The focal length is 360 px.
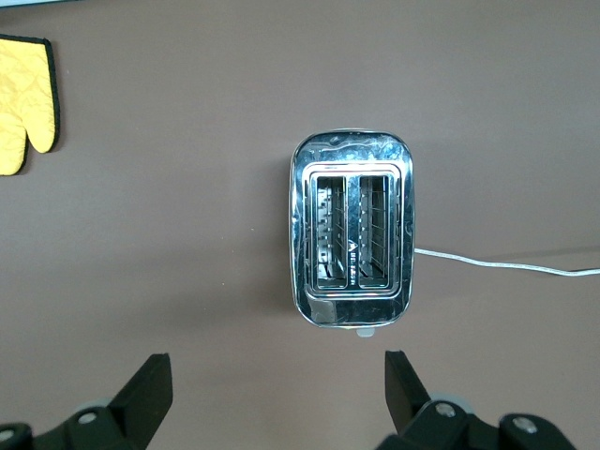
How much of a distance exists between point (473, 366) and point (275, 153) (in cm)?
52.0

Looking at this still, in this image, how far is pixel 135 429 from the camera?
0.398 feet

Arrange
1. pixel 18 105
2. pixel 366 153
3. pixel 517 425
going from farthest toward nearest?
pixel 18 105 → pixel 366 153 → pixel 517 425

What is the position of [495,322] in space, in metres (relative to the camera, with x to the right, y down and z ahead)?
(0.346, 0.173, 0.644)

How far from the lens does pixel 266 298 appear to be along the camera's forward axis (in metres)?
0.639

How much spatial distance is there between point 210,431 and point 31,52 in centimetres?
71.9

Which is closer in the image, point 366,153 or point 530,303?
point 366,153

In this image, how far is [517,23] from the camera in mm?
598

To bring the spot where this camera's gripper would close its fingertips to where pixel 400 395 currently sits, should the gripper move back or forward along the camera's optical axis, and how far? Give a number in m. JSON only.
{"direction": "back", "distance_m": 0.040}

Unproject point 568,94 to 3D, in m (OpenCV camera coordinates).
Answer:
(0.451, -0.224, 0.609)

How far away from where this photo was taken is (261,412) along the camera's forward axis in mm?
659

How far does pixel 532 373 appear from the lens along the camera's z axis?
2.144 feet

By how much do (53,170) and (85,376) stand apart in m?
0.371

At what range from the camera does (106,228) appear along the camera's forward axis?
0.626 metres

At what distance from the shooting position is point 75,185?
61.9 cm

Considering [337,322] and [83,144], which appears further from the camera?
[83,144]

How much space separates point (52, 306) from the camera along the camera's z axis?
2.091 ft

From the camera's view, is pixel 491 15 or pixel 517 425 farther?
pixel 491 15

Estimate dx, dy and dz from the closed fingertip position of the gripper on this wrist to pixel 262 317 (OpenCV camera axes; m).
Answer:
(-0.060, 0.101, 0.478)

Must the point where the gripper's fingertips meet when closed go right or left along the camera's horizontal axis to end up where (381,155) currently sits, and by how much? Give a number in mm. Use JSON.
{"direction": "right", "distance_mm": 105}

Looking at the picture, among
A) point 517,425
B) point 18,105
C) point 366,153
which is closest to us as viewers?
point 517,425

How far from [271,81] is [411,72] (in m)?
0.235

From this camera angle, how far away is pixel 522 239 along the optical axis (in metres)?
0.630

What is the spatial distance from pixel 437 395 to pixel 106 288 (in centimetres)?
62.4

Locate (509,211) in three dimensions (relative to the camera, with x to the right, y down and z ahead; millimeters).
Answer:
(360, -26, 626)

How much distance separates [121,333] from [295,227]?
41.6cm

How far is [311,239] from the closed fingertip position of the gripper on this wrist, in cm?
29.1
